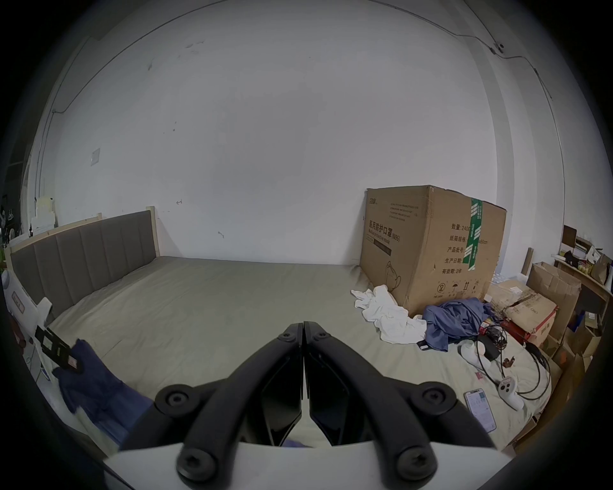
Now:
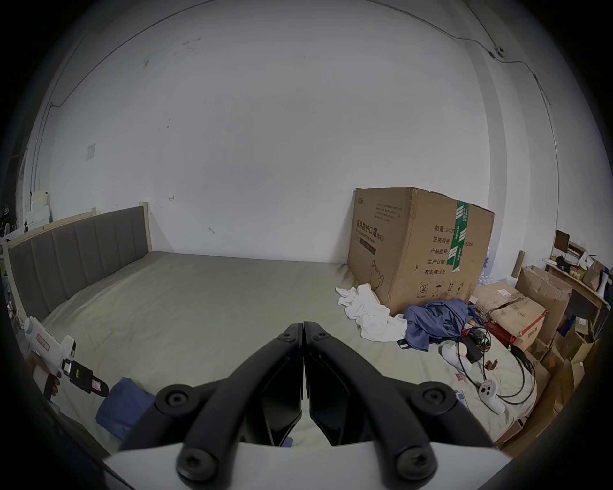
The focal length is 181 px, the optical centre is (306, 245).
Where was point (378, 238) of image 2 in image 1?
[393, 238]
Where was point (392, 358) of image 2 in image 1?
[413, 360]
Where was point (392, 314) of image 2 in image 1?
[410, 315]
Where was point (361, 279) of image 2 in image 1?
[377, 281]
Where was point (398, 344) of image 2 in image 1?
[418, 345]
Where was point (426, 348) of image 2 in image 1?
[446, 349]
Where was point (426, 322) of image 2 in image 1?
[444, 322]
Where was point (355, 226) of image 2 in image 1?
[367, 227]
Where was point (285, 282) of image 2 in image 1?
[298, 285]
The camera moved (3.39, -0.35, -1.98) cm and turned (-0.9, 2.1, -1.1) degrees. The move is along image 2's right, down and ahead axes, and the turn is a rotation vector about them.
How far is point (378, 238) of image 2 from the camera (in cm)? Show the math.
Match in image 1: (393, 238)
Lens distortion: too large to triangulate
Depth by eye ≈ 74.7 cm
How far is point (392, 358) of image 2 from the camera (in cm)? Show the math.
Match in image 1: (413, 360)
Lens distortion: too large to triangulate
Depth by eye ≈ 43.5 cm
